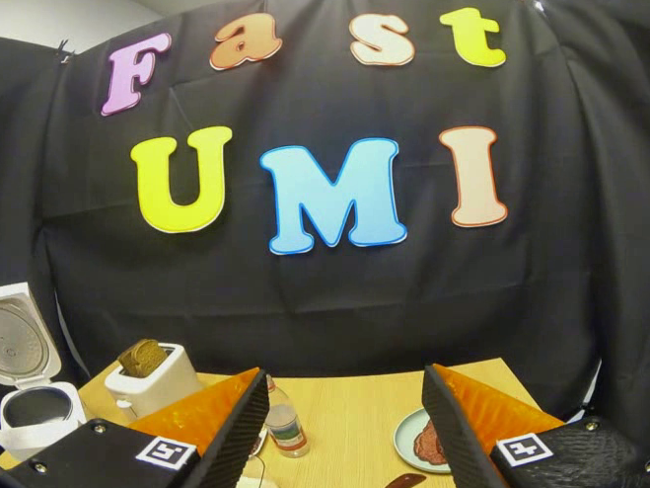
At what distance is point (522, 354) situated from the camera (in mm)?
720

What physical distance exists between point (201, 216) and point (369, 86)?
588 mm

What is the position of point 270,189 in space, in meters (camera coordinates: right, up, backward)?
(-0.137, 0.155, -0.784)

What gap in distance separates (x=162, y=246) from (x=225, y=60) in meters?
0.63

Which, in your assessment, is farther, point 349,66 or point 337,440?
point 349,66

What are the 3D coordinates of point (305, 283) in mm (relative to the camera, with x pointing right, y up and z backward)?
(-50, -110, -793)

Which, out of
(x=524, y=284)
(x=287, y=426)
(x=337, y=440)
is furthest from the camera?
(x=524, y=284)

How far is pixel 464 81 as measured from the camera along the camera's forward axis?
721 mm

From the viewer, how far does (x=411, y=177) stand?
2.473 feet

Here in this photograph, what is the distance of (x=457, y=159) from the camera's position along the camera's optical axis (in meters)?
0.74

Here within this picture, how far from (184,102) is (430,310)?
3.077 feet

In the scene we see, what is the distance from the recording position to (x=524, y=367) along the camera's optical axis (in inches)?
28.08

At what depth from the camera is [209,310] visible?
32.09 inches

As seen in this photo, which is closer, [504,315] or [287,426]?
[287,426]

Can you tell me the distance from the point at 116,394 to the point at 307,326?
50.6 cm

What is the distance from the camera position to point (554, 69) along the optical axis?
660 millimetres

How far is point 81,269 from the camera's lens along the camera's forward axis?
800 millimetres

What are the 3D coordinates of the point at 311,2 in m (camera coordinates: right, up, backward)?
(-0.063, 0.874, -0.742)

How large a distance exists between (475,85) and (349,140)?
16.33 inches

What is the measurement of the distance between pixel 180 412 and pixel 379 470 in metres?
0.47

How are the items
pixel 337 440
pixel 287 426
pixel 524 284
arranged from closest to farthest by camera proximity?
pixel 287 426
pixel 337 440
pixel 524 284

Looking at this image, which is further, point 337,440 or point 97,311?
point 97,311

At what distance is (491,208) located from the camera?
736 mm
